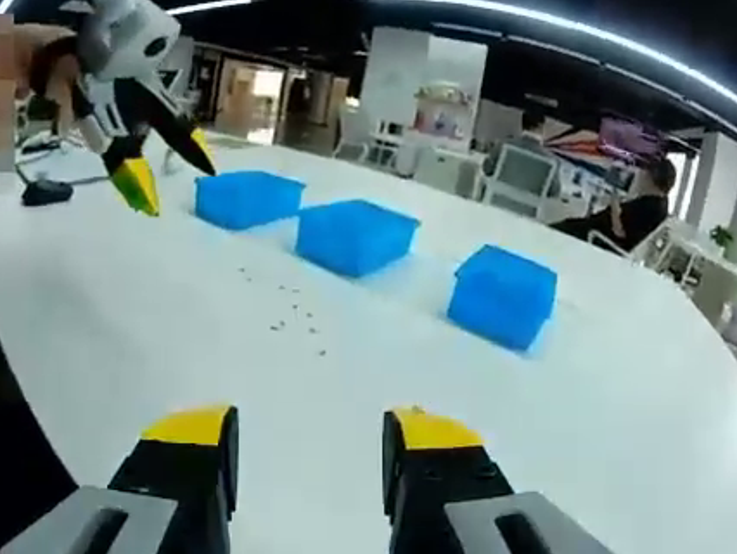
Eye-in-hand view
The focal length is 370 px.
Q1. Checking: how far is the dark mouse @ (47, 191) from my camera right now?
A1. 0.409 m

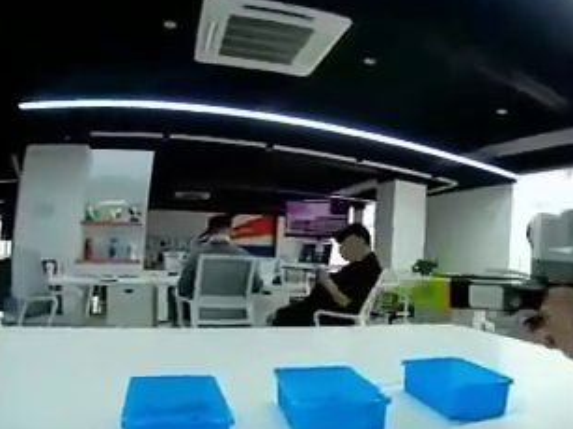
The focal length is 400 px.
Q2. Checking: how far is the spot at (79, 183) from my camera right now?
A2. 4.376 m

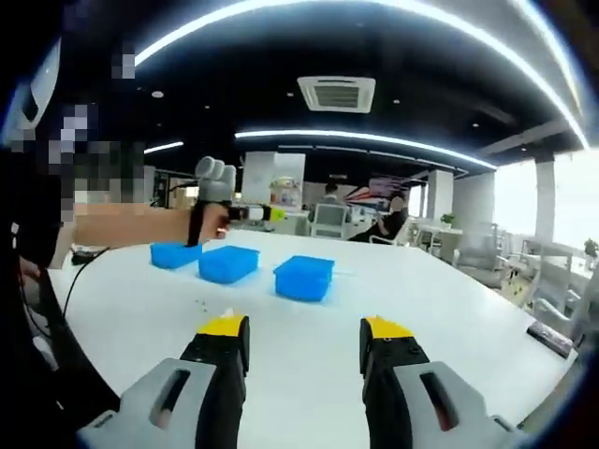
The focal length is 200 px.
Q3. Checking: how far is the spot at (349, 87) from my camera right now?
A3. 1.944 m

